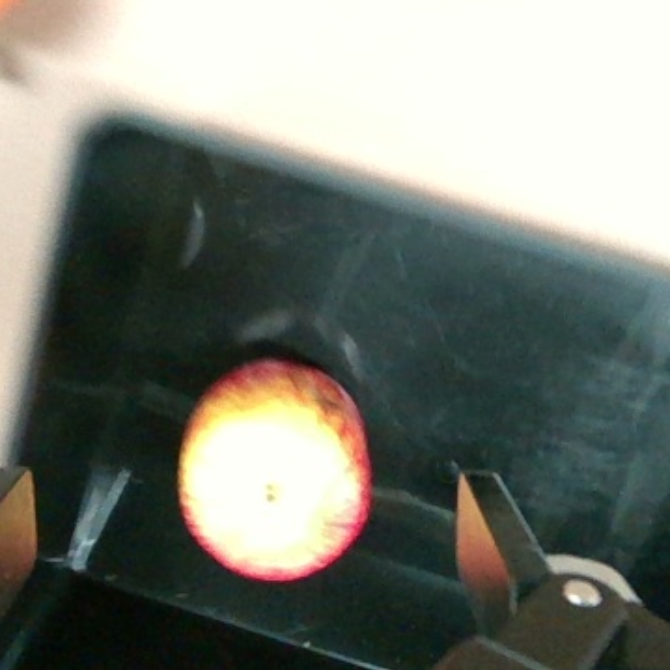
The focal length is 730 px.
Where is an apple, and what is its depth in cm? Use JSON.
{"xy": [271, 471], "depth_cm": 25.1}
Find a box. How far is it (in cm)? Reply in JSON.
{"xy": [585, 379], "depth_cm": 30.1}
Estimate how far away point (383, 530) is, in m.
0.325
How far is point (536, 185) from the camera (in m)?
0.287
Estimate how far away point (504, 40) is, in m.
0.277
